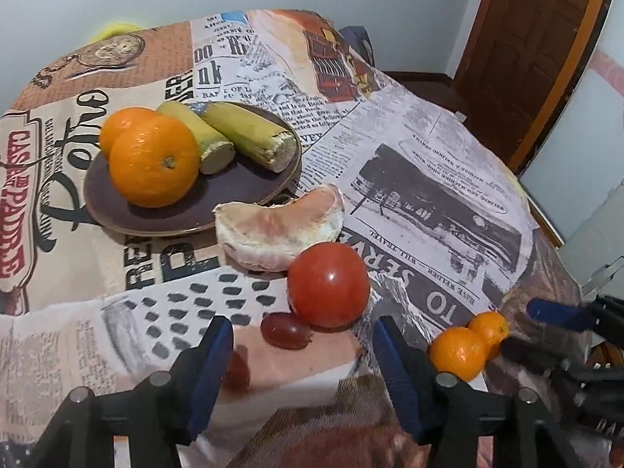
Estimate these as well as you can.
[request] Someone sees this photo reflected in a mirror. Which half, right or left, should they look at to find the part of the newspaper-print cloth at (422, 187)?
[reply] left
[request] I want a half-size crop that includes the part of the newspaper-print cloth at (422, 187). Which half do I discard, right or left?
[reply] left
